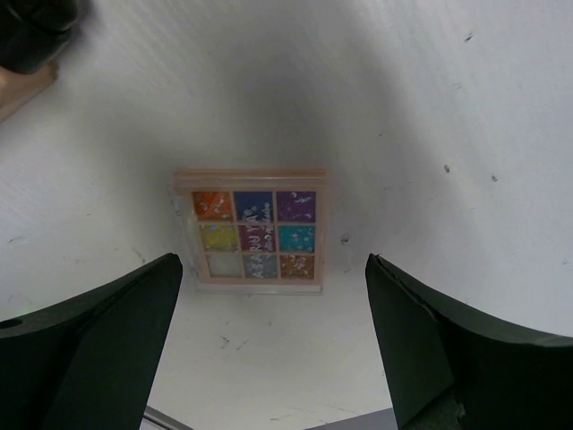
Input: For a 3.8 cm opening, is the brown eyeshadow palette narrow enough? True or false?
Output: False
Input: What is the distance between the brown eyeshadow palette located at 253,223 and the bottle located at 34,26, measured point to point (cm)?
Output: That's roughly 10.6 cm.
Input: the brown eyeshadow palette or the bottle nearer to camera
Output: I'd say the bottle.
